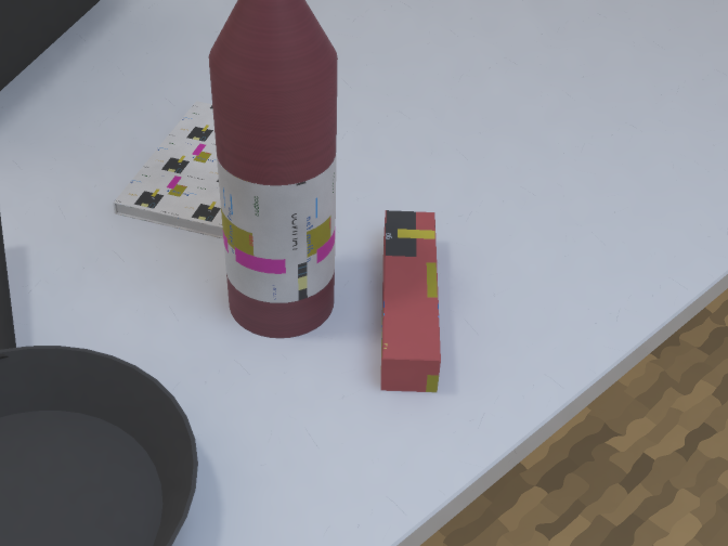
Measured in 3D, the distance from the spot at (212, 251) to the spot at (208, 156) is 13 centimeters.
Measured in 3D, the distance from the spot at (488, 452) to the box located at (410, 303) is 13 centimeters.
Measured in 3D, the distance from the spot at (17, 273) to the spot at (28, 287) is 2 centimeters.
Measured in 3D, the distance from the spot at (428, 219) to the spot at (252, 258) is 18 centimeters.
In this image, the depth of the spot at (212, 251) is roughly 90 centimeters.
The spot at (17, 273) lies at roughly 87 centimeters from the camera.
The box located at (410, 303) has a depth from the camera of 80 centimeters.
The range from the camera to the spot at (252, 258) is 77 centimeters.
